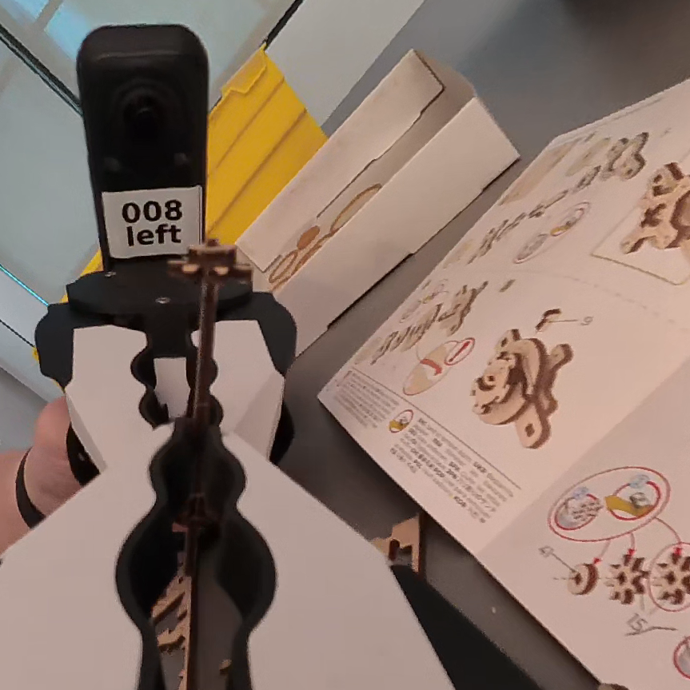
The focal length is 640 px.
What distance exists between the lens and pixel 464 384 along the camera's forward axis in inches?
7.86

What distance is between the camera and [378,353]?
0.898 feet

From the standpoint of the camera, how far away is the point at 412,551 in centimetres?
18.1

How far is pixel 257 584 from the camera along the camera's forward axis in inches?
3.50

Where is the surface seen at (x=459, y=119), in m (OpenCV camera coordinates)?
(0.041, -0.086, 0.317)

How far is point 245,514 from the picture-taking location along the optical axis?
0.101 m

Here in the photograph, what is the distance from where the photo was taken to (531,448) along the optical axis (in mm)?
176

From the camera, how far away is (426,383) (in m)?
0.215

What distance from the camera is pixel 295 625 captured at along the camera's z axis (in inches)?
3.09

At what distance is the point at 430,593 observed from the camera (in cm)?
8.9
